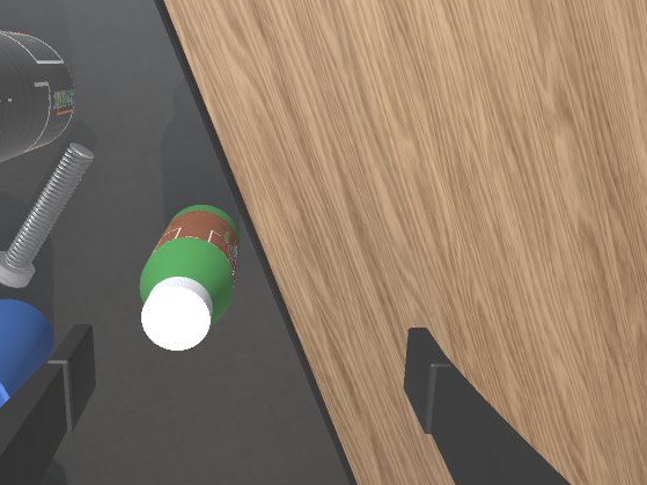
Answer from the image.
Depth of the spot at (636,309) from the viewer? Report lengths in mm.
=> Approx. 1361 mm
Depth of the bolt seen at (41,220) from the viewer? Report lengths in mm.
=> Approx. 338 mm
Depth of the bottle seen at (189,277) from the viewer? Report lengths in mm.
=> Approx. 270 mm
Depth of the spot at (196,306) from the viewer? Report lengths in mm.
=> Approx. 257 mm
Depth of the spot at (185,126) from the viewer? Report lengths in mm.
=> Approx. 350 mm
